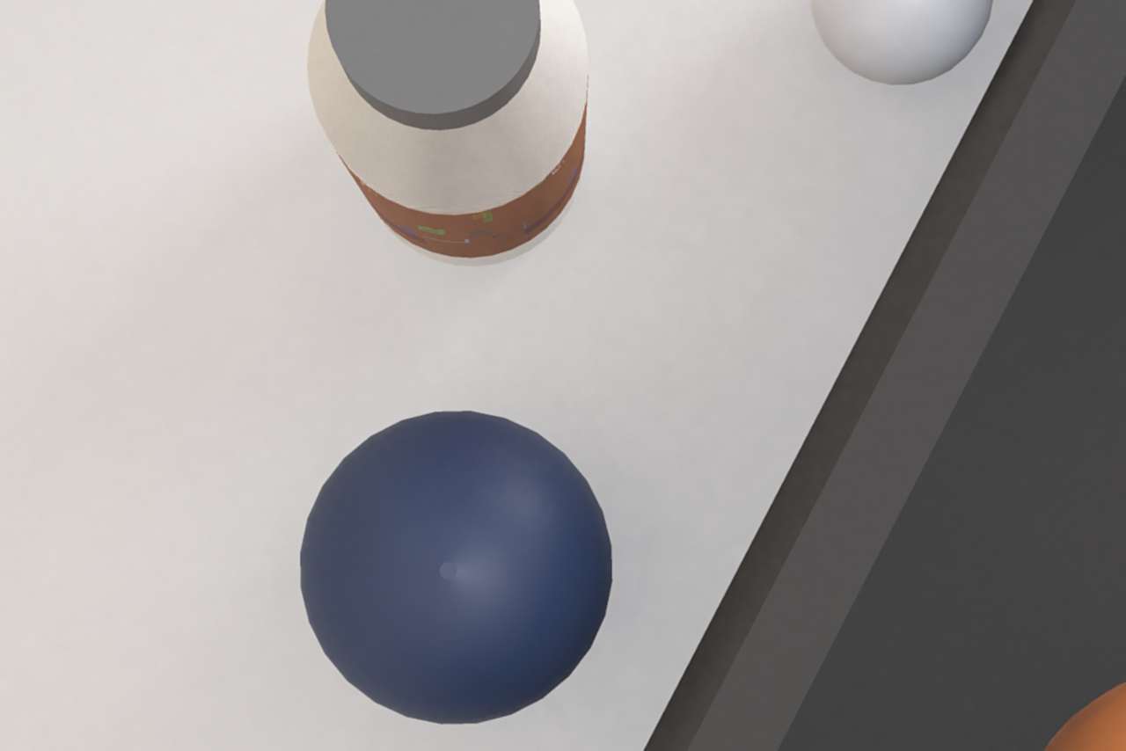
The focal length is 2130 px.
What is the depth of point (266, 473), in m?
0.418
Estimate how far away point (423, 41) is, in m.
0.297
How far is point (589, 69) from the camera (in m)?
0.423
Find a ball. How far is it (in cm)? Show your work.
Pixel: (456, 567)
Edge pixels: (456, 411), (456, 723)
Size in pixels = 723 - 411 = 312 px
Physical size ≈ 5.5 cm
Depth = focal length * physical size / size in pixels = 2130 * 5.5 / 312 = 37.5 cm
